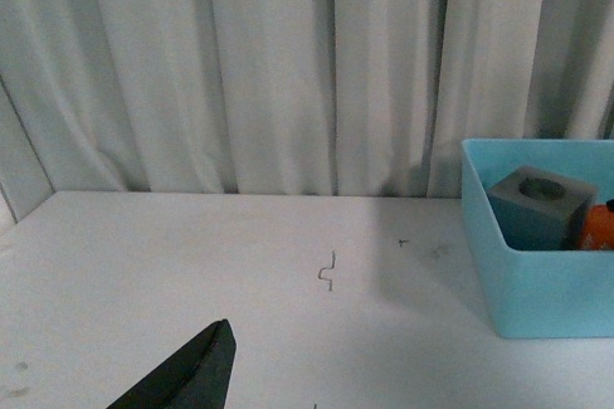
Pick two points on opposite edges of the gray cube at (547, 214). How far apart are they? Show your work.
Real size ≈ 9.4 cm
Edge pixels: (489, 198), (581, 224)
Apparent size = √((581 − 489)² + (224 − 198)²) = 96 px
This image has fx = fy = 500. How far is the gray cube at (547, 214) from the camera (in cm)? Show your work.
Distance from the camera = focal length × real size / apparent size = 500 × 9.4 / 96 = 49.0 cm
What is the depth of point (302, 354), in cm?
44.6
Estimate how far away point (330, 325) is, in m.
0.477
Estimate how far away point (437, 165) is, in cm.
64.9
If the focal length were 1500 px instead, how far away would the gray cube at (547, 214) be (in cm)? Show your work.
Distance from the camera = focal length × real size / apparent size = 1500 × 9.4 / 96 = 146.9 cm
